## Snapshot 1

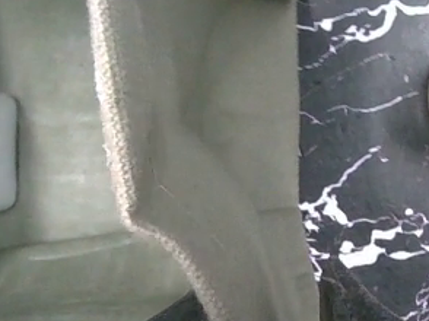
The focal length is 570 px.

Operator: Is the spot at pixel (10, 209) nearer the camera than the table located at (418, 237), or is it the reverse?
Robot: table located at (418, 237)
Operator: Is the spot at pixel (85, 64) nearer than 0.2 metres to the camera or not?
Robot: No.
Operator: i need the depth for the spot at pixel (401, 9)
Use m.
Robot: 0.332
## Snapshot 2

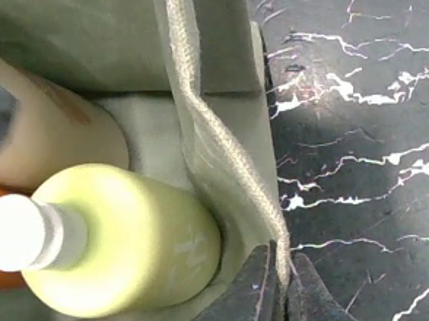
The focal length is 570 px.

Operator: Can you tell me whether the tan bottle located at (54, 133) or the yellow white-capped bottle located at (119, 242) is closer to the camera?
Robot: yellow white-capped bottle
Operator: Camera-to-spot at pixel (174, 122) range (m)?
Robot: 0.403
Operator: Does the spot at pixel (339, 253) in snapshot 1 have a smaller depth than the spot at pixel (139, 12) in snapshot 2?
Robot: No.
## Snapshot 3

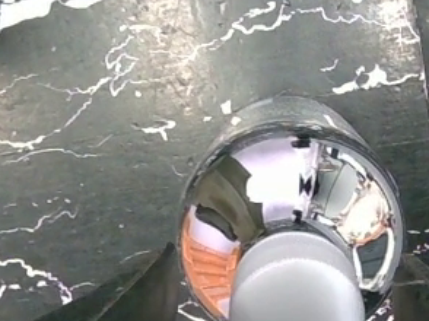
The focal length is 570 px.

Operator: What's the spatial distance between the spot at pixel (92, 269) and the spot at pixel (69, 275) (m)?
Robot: 0.013
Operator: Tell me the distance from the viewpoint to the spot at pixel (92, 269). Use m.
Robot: 0.307
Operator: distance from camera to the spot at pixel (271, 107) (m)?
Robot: 0.236
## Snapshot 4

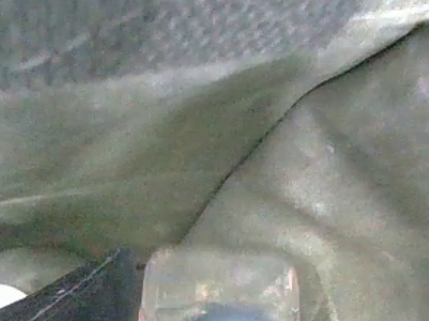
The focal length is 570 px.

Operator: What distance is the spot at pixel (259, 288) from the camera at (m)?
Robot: 0.162
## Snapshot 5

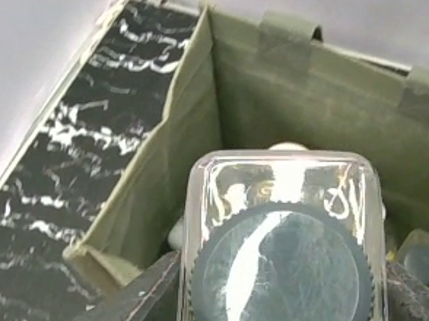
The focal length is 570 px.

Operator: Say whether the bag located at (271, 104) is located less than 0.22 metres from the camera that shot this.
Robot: No.
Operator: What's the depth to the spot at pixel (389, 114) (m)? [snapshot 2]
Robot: 0.362
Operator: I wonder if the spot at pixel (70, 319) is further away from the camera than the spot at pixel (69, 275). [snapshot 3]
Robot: No.
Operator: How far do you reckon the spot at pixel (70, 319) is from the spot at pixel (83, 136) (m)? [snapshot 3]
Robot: 0.200
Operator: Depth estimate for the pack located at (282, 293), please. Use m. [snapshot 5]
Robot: 0.105
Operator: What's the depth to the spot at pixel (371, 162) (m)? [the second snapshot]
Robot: 0.360
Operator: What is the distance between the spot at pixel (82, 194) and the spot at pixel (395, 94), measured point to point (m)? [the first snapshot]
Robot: 0.205
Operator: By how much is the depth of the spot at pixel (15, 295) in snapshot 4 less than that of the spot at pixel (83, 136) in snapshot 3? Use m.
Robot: 0.137
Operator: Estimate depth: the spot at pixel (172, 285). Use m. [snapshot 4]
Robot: 0.167
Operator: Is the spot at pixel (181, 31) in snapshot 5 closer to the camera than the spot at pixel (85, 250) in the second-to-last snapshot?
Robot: No.
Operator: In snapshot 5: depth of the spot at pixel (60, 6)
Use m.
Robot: 0.800
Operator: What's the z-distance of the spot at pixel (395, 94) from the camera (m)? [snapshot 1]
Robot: 0.333
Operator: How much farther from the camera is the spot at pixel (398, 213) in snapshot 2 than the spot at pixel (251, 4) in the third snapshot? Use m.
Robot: 0.077
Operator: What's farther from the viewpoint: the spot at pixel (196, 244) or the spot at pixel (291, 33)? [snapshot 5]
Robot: spot at pixel (291, 33)
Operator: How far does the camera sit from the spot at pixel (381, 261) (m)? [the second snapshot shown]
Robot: 0.348
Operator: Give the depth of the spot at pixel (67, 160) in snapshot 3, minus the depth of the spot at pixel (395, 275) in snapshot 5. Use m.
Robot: 0.172
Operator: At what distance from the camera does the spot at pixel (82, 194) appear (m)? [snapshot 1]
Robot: 0.378
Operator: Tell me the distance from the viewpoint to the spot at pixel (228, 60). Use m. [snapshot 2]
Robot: 0.329
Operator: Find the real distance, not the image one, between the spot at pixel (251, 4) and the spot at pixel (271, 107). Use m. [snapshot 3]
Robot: 0.063
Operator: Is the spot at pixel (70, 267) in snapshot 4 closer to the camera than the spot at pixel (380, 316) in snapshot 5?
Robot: No.
